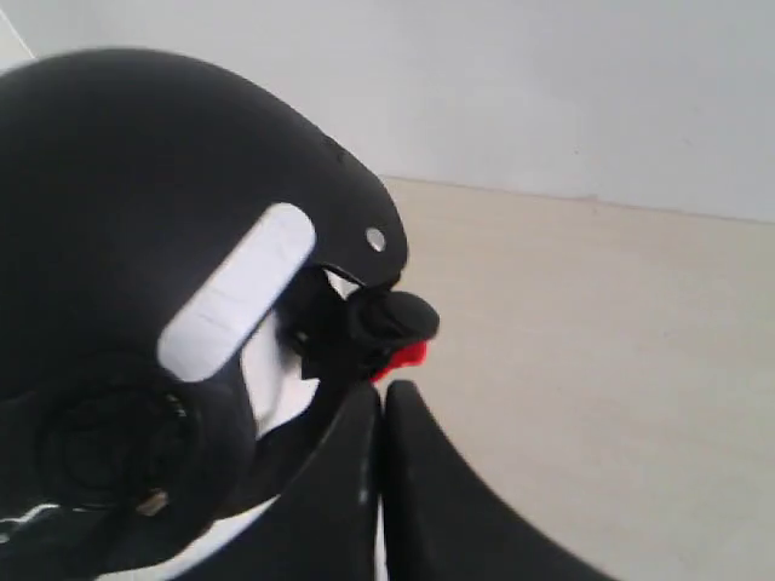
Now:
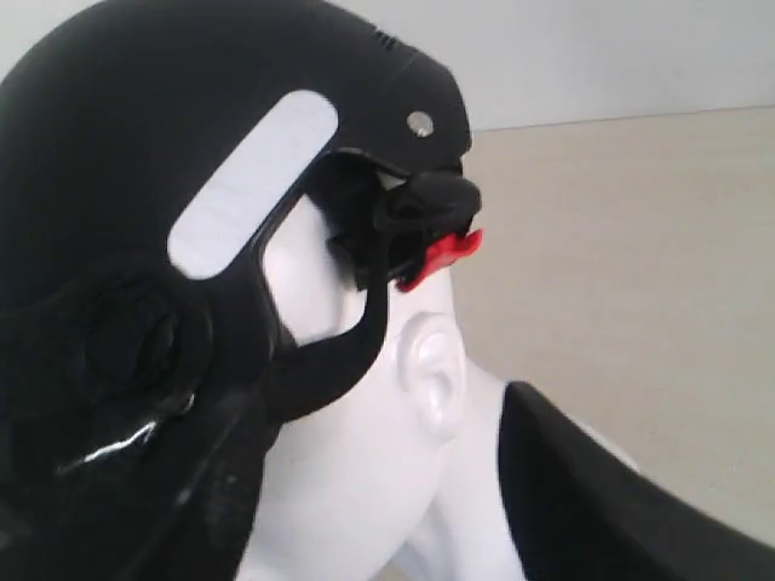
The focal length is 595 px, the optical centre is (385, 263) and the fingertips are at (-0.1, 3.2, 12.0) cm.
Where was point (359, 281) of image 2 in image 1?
[306, 371]
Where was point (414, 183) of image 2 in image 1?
[389, 305]
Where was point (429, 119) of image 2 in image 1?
[381, 235]
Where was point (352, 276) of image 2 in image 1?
[298, 364]
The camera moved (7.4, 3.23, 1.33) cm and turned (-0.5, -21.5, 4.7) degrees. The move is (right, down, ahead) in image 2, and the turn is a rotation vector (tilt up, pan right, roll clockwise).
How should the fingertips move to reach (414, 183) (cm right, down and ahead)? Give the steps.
In image 1: (389, 305)
Lens distortion: small
Corrected for the turn = (389, 305) rotated by (0.5, 21.5, -4.7) degrees = (627, 293)
Parallax in x = 627 - 414 = 213 px
Pixels from centre = 627 - 385 = 242 px
Depth = (focal length · move right - pixels from centre · move ahead) / parallax = (595 · 7.4 - 242 · 1.33) / 213 = (4403 - 321.86) / 213 = 4081.14 / 213 = 19.2 cm
Right of the camera = (x - centre x) · depth / focal length = (414 - 385) · 19.2 / 595 = 0.9 cm
Down from the camera = (y - centre y) · depth / focal length = (183 - 263) · 19.2 / 595 = -2.6 cm
Offset = (right, down, depth) - fingertips = (0.9, -2.6, 19.2) - (-0.1, 3.2, 12.0) = (1.0, -5.8, 7.2) cm
Would closing now pinch that exact spot? no
